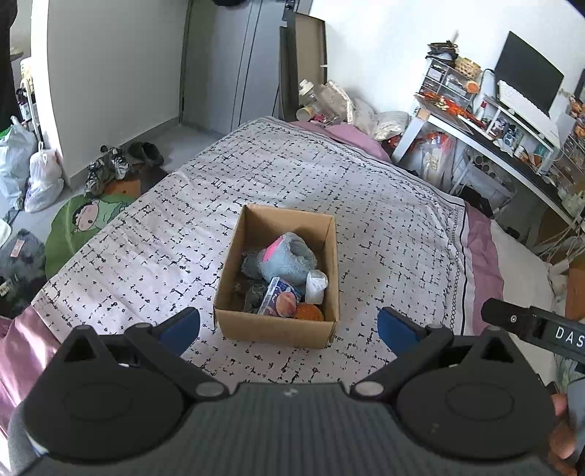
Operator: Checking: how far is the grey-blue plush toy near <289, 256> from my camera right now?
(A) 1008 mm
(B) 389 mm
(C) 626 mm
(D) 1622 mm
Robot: B
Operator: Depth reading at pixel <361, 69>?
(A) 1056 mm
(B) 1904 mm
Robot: A
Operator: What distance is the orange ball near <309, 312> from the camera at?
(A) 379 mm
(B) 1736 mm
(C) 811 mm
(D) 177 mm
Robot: A
